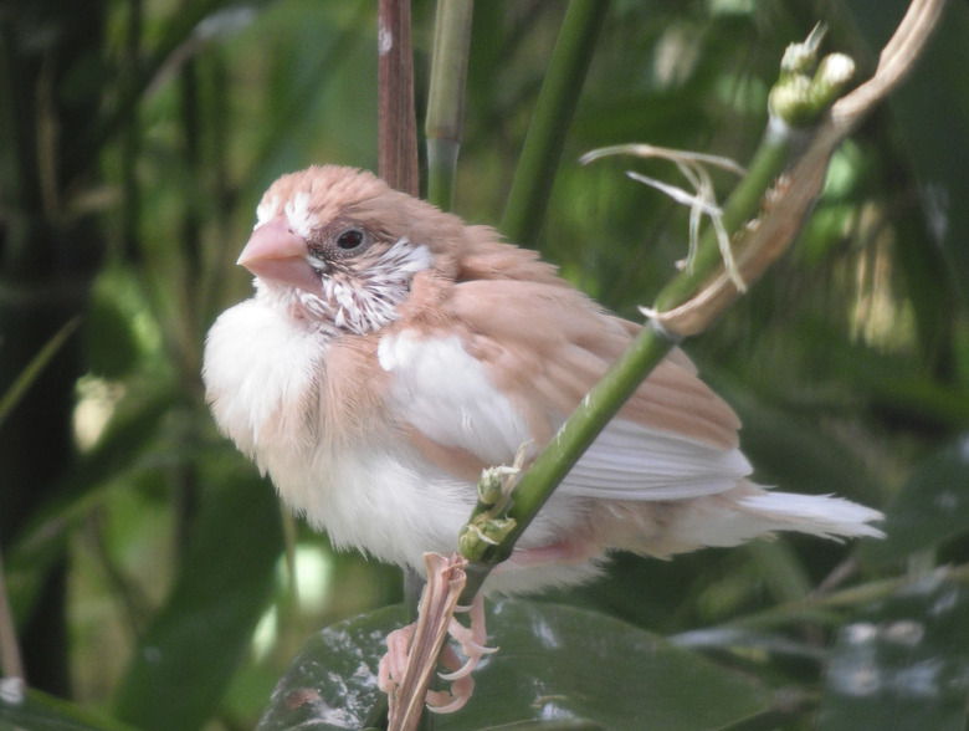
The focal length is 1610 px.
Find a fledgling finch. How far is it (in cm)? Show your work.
Pixel: (462, 390)
Edges: (249, 301), (880, 535)
Size in pixels = sqrt((880 - 249)**2 + (535 - 301)**2) = 673 px
Actual size ~ 10.4 cm
Distance from the camera = focal length * actual size / size in pixels = 1610 * 10.4 / 673 = 24.9 cm
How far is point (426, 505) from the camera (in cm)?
24.2
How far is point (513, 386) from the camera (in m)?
0.24
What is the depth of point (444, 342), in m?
0.24
